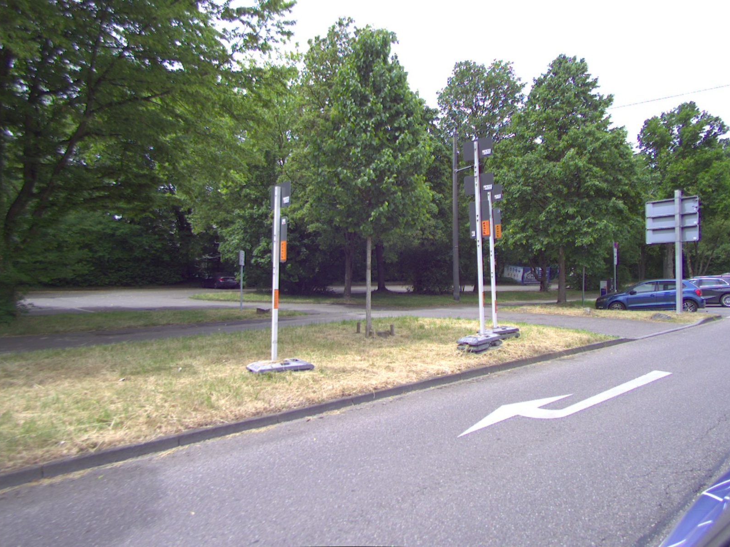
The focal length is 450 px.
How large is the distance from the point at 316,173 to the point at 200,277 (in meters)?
36.8

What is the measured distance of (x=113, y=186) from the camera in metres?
12.8

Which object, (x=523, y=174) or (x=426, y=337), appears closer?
(x=426, y=337)

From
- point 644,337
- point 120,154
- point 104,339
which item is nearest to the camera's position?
point 104,339

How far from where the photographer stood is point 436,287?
1106 inches

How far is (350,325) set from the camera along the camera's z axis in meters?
11.6

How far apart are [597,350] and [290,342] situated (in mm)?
6094

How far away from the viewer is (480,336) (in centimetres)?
766

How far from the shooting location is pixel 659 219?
58.7 ft

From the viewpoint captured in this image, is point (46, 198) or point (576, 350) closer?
point (576, 350)

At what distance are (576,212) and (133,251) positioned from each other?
106 feet

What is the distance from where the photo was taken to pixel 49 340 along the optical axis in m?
9.49

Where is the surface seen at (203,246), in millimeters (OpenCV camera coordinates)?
(-15755, -2553, 43747)

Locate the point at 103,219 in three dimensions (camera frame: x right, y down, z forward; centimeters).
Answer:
(-2037, -403, 3465)

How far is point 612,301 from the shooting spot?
772 inches

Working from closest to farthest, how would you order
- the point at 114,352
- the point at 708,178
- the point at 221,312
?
the point at 114,352 < the point at 221,312 < the point at 708,178

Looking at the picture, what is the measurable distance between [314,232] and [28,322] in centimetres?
1376

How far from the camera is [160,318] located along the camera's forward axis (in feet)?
43.4

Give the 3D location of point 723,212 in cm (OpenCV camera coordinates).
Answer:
(2577, -425, 3320)

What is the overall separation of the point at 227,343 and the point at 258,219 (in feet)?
52.5

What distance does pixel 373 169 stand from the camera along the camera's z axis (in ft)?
29.0

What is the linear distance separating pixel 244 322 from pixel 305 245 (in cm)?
1412

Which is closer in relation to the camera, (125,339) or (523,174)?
(125,339)
